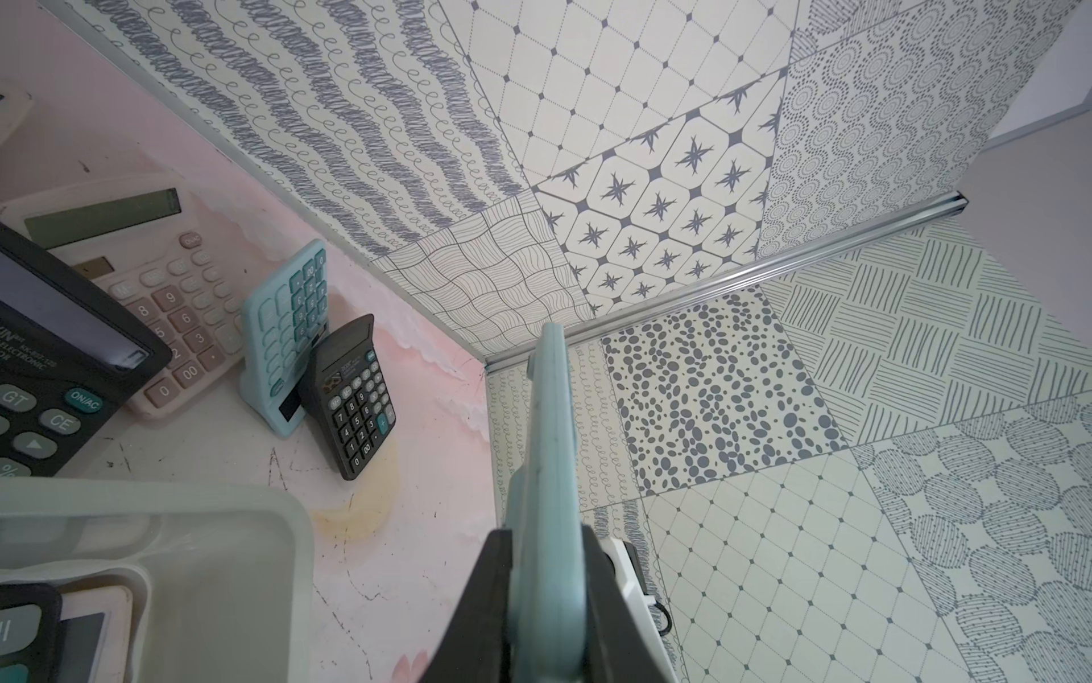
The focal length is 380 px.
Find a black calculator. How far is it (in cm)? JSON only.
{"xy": [343, 385], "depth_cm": 41.1}
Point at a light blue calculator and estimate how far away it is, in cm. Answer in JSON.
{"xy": [286, 323], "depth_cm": 33.2}
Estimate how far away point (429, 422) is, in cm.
60.0
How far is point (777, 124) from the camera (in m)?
0.52
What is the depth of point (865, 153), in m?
0.59
